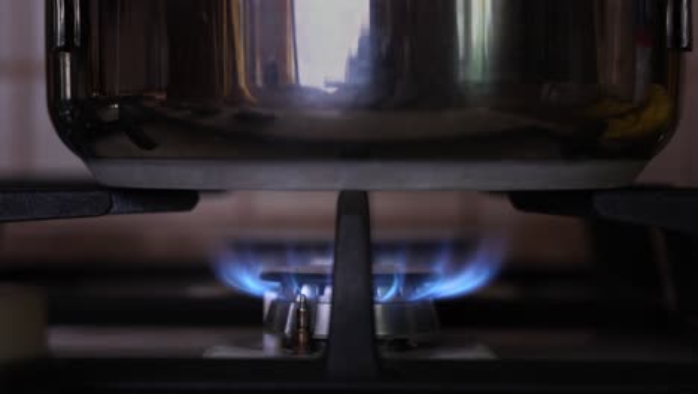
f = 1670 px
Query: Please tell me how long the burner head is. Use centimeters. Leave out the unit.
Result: 5.7
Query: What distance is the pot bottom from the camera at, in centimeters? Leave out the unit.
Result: 53.3
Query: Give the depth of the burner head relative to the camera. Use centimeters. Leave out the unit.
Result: 57.0
